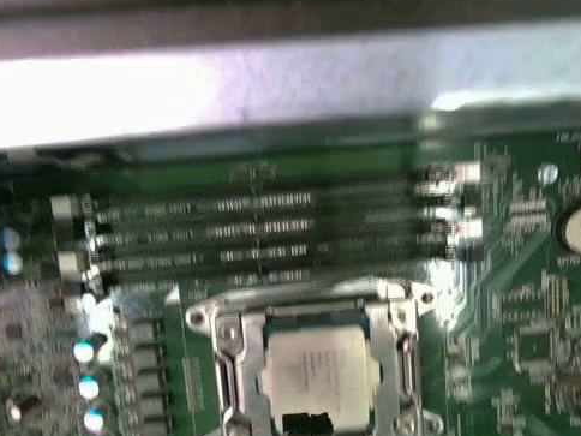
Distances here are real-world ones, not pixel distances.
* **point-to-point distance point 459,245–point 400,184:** 0.03 m.
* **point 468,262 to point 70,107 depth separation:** 0.14 m.
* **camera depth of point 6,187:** 0.18 m.
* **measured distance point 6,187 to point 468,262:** 0.18 m.
